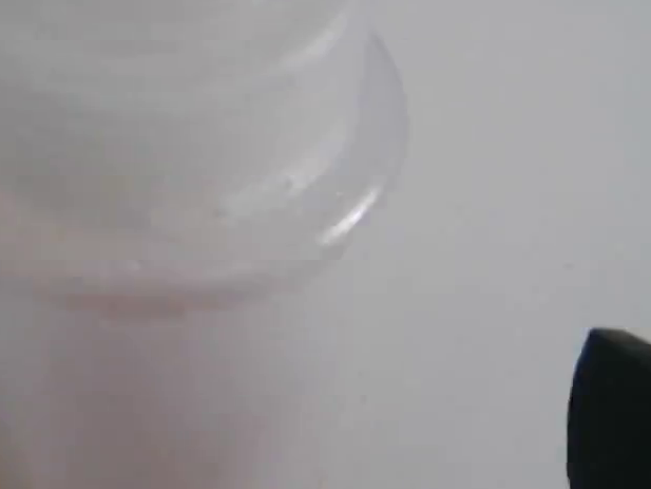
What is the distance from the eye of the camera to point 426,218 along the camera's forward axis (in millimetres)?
311

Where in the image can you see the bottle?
(150, 208)

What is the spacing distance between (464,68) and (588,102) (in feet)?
0.148

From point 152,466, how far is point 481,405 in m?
0.149

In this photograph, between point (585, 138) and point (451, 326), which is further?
point (585, 138)

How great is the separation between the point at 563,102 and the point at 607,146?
0.023 m

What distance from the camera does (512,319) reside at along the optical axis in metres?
0.291

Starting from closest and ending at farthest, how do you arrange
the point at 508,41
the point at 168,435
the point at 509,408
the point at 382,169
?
the point at 168,435
the point at 509,408
the point at 382,169
the point at 508,41

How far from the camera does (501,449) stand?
0.264 metres

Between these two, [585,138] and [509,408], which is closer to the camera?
[509,408]

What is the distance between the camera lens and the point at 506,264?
0.304 meters

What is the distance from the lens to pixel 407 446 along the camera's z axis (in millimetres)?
260

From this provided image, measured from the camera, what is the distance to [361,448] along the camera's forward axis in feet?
0.843

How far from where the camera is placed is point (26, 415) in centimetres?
13.5

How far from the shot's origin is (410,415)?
0.265 metres

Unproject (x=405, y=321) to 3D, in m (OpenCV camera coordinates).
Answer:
(0.023, 0.022, 0.284)

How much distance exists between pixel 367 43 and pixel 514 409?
0.154 meters

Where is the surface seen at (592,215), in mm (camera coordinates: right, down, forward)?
(86, -10, 322)
